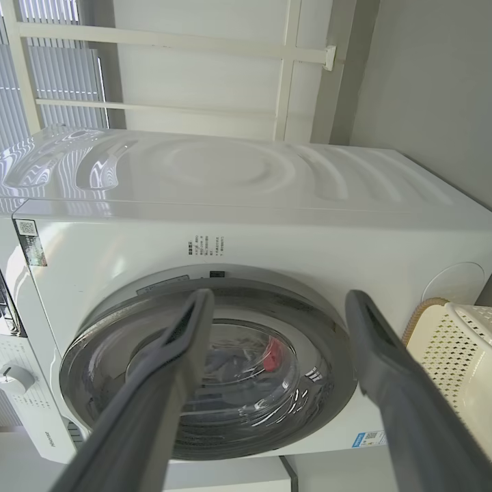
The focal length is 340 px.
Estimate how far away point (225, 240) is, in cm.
42.8
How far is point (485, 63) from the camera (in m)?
0.521
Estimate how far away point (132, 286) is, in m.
0.442
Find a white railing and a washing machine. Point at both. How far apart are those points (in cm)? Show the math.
White railing: at (21, 29), depth ≈ 79.6 cm
Washing machine: at (109, 219), depth ≈ 40.3 cm
Gap across the image ≈ 64.7 cm
Depth gap = 79.6 - 40.3 = 39.3 cm
Straight-line distance = √(gap across the image² + depth gap²) = √(64.7² + 39.3²) = 75.7 cm
